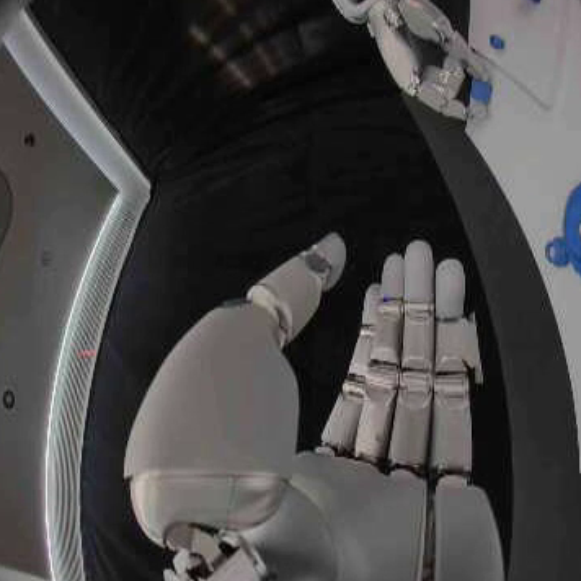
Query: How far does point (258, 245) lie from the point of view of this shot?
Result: 83.0cm
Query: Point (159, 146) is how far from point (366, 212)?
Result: 147.8cm
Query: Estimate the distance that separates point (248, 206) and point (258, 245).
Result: 21.7cm
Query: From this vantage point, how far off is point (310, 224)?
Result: 77.6cm
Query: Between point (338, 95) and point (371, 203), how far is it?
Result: 78.7cm
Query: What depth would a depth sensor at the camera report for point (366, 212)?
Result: 70.1cm
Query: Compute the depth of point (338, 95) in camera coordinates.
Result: 111.5cm
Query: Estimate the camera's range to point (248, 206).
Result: 95.9cm
